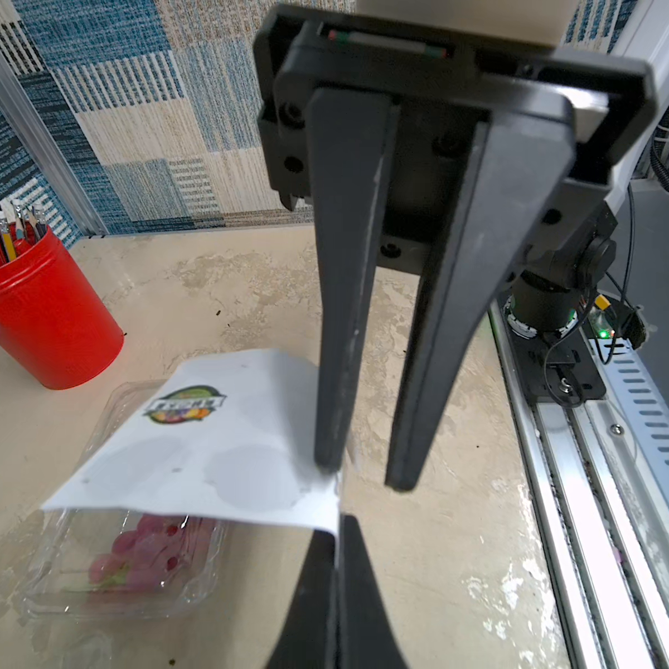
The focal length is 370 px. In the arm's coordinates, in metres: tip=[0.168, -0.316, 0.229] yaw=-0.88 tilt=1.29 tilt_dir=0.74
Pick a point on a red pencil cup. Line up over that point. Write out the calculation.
Red pencil cup: pixel (34, 303)
Going straight down, the gripper lands at: (342, 535)
Offset right in the picture ≈ -0.333 m
Offset up in the picture ≈ 0.258 m
Picture right, in the arm's axes = (cos(yaw), sin(yaw)) = (cos(-0.88), sin(-0.88)) = (0.637, -0.771)
Picture up, in the arm's axes = (-sin(yaw), cos(yaw)) = (0.771, 0.637)
Move = offset right × picture right + offset up × picture up = -0.333 × (0.637, -0.771) + 0.258 × (0.771, 0.637) = (-0.013, 0.421) m
Goal = tip + move = (0.168, -0.316) + (-0.013, 0.421) = (0.155, 0.105) m
Distance to move = √((-0.013)² + 0.421²) = 0.421 m
Lined up before moving (within 0.02 m)? 0.421 ≥ 0.02, so no
